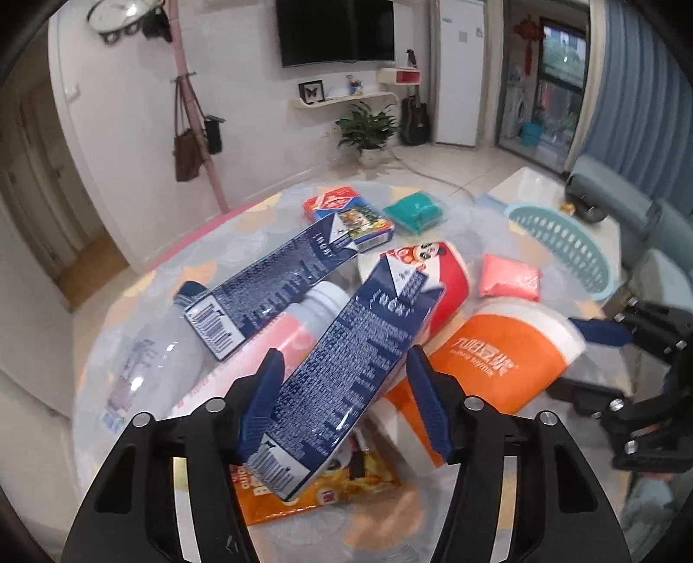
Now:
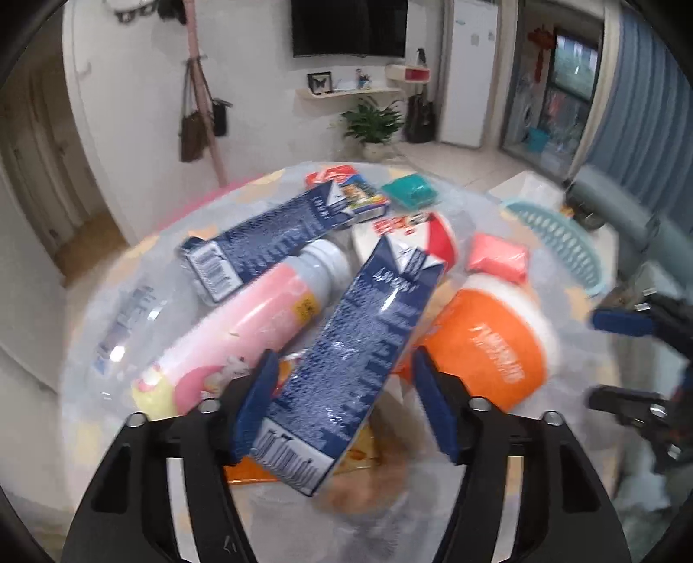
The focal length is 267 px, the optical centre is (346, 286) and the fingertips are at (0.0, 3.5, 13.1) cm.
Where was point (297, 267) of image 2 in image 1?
[301, 316]
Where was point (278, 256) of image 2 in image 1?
[280, 306]
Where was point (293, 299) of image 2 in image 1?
[300, 353]
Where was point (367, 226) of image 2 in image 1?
[371, 256]
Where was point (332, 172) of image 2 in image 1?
[331, 195]
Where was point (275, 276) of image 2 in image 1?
[279, 328]
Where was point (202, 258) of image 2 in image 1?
[199, 315]
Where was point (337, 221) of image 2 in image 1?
[341, 259]
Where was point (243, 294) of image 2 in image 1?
[246, 350]
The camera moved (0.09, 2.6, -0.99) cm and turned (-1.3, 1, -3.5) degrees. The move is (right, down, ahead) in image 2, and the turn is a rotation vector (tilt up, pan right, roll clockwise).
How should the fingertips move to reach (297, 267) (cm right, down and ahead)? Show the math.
Match in image 1: (301, 316)
Lens distortion: small
Without the rotation = (301, 316) rotated by (1.3, -1, 3.5) degrees = (295, 307)
Disparity in y = 307 - 267 = 40 px
Pixels from centre = 307 - 286 = 21 px
Depth = (focal length · move down - pixels from centre · move ahead) / disparity = (267 · 2.6 - 21 · (-0.99)) / 40 = (694.2 - (-20.79)) / 40 = 714.99 / 40 = 17.9 cm
Right of the camera = (x - centre x) · depth / focal length = (297 - 346) · 17.9 / 267 = -3.3 cm
Down from the camera = (y - centre y) · depth / focal length = (267 - 286) · 17.9 / 267 = -1.3 cm
From the fingertips = (right, down, depth) - fingertips = (-3.3, -1.3, 17.9) - (0.0, 3.5, 13.1) = (-3.3, -4.8, 4.8) cm
Would the fingertips close on that exact spot? no
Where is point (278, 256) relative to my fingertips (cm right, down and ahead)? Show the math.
Match in image 1: (280, 306)
Lens distortion: small
Without the rotation = (280, 306) rotated by (1.3, -1, 3.5) degrees = (274, 296)
Disparity in y = 296 - 256 = 40 px
Pixels from centre = 296 - 286 = 10 px
Depth = (focal length · move down - pixels from centre · move ahead) / disparity = (267 · 2.6 - 10 · (-0.99)) / 40 = (694.2 - (-9.9)) / 40 = 704.1 / 40 = 17.6 cm
Right of the camera ≈ -4.6 cm
Down from the camera ≈ -2.1 cm
From the fingertips = (right, down, depth) - fingertips = (-4.6, -2.1, 17.6) - (0.0, 3.5, 13.1) = (-4.6, -5.6, 4.5) cm
Would the fingertips close on that exact spot? no
